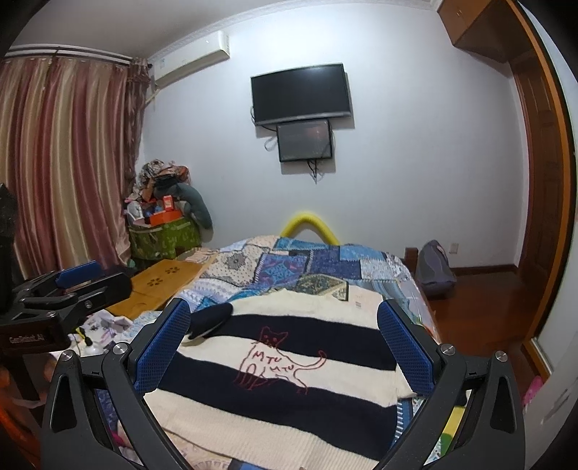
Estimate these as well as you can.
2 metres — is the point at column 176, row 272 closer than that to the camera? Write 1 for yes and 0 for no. 1
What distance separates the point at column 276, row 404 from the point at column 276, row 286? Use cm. 51 centimetres.
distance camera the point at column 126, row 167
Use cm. 176 centimetres.
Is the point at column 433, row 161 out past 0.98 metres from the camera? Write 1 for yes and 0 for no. 1
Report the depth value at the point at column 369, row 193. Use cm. 154 centimetres.
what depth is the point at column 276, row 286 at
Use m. 0.74 metres.
